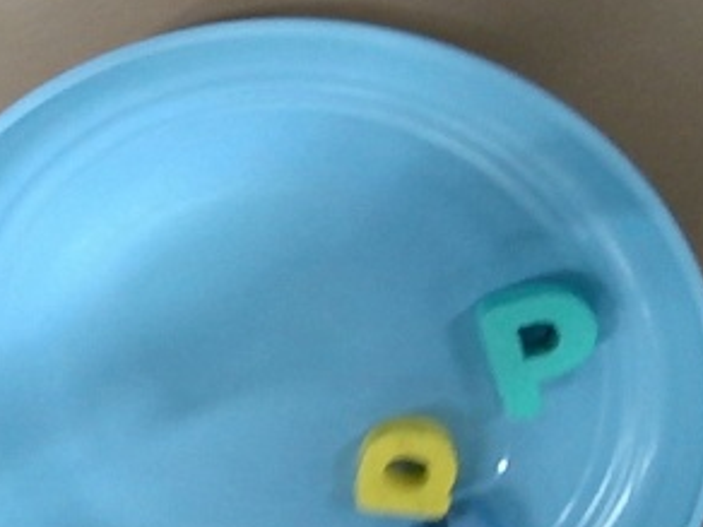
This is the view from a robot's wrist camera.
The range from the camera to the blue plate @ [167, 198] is 21.4 cm.
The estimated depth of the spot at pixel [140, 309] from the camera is 22.3 cm.
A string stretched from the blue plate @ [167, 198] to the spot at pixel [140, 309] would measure 2.9 cm.
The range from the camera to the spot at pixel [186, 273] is 22.1 cm.
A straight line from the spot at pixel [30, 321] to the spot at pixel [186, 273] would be 4.1 cm long.
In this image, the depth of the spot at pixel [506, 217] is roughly 21.5 cm.
